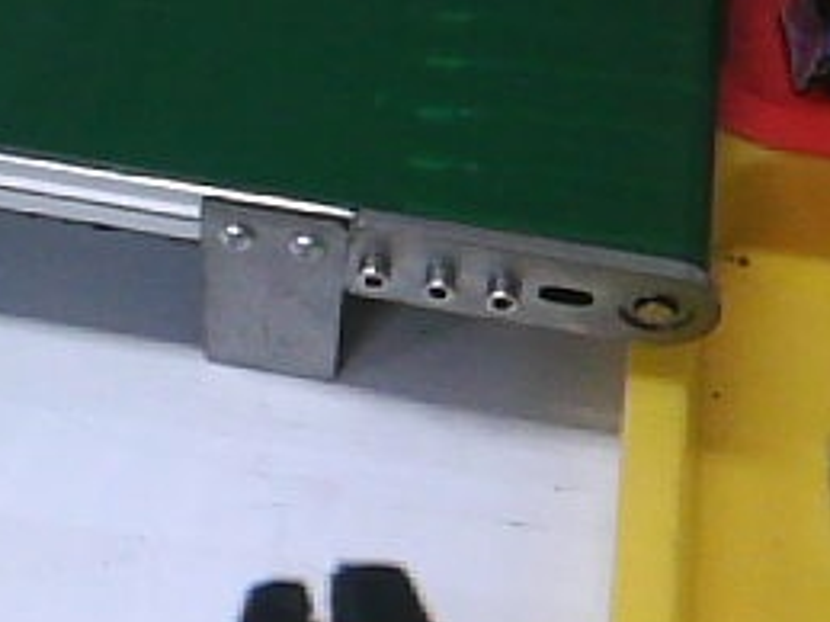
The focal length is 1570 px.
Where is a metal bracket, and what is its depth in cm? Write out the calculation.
Position in the image: (270, 254)
Opposite edges: (206, 288), (344, 288)
Size in the image = 344 - 206 = 138 px
Actual size ~ 3.3 cm
Depth = focal length * actual size / size in the image = 1570 * 3.3 / 138 = 37.5 cm
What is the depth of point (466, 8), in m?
0.374
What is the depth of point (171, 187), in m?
0.345
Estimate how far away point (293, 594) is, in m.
0.107
